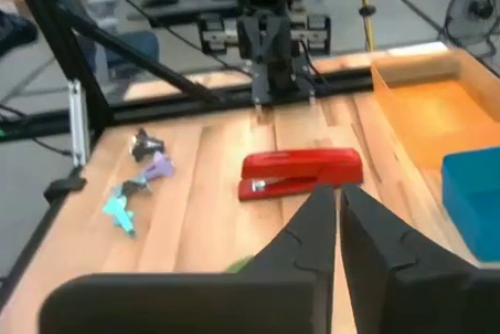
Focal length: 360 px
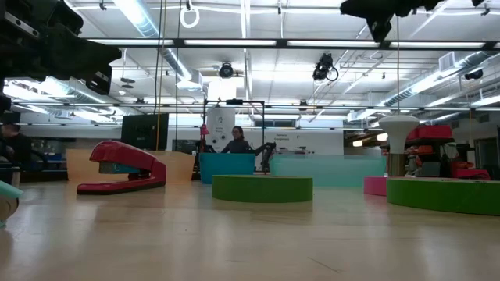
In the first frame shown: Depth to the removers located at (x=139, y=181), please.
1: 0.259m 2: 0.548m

2

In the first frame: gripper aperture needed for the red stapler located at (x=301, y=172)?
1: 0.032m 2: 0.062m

2

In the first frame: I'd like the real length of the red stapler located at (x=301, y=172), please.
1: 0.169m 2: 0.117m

1

